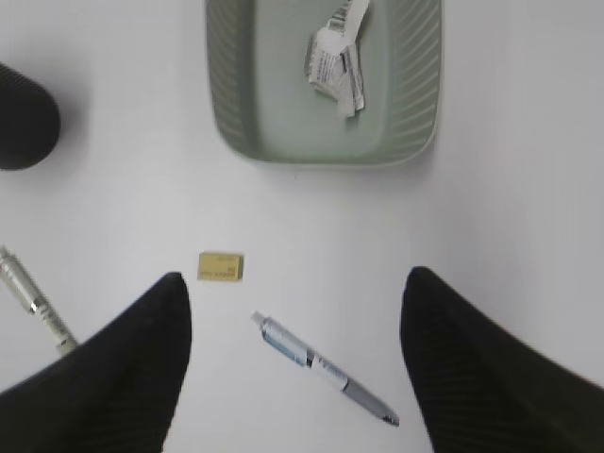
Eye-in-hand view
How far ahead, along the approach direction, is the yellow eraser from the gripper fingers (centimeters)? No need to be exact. 22 cm or so.
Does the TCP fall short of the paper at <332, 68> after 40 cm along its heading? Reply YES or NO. NO
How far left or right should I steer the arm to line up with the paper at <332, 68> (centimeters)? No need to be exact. Best guess: 3 cm to the right.
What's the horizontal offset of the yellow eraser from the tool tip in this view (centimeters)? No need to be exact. Close to 6 cm to the left.
